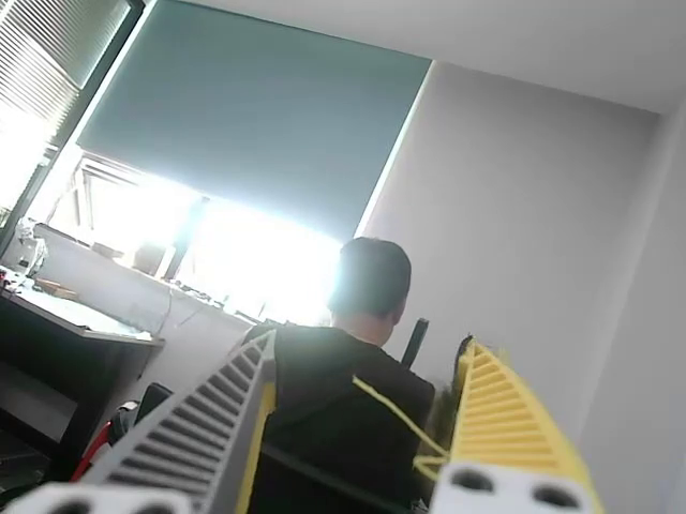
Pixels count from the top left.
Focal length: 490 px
Q: What's the camera depth reading for the point at (112, 192)?
A: 2.22 meters
Q: how far away is the point at (407, 162) from the camera in this shot
A: 1.81 meters
Q: How far is the point at (597, 417) from where the picture was taken?
A: 1.43 meters
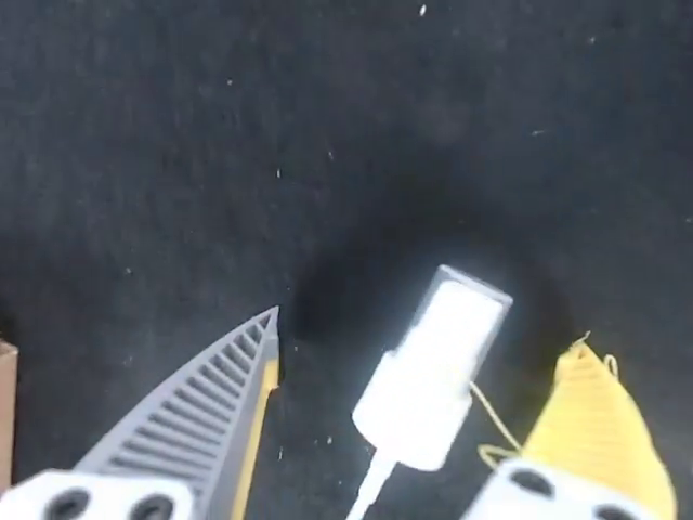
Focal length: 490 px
Q: What's the camera depth reading for the point at (263, 137)?
A: 0.13 meters
Q: how far away is the point at (682, 387) from the camera in this shot
A: 0.12 meters
Q: How far is the point at (109, 236) from where the picture was taken?
A: 0.14 meters
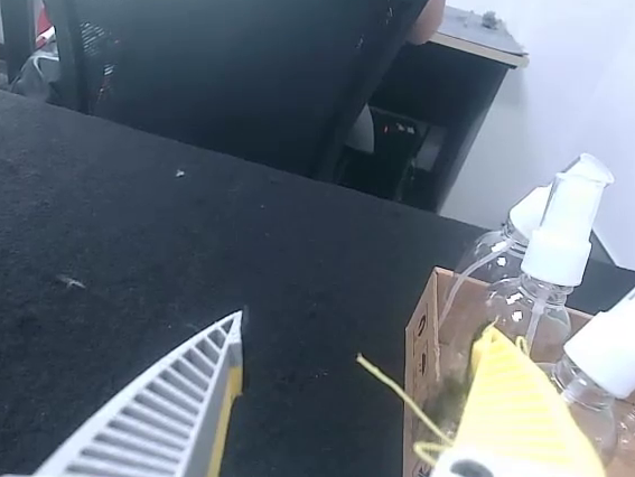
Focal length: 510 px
Q: What's the camera depth reading for the point at (423, 359)?
A: 0.29 meters
Q: how far away is the point at (585, 104) from the camera in this shot
A: 1.61 meters
Q: How far is the point at (366, 236) from where the picture was taken?
A: 0.44 meters
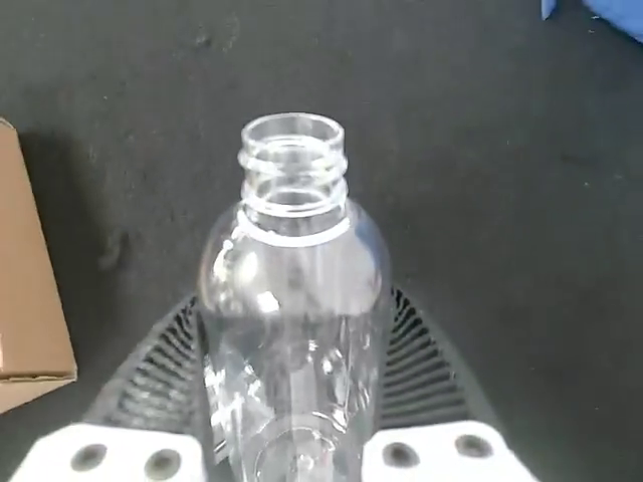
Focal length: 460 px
Q: What's the camera depth reading for the point at (143, 144)?
A: 0.25 meters
Q: how far away is the point at (164, 406) from the camera in this shot
A: 0.09 meters
Q: How far is the point at (525, 184) from where the picture was taken?
A: 0.22 meters
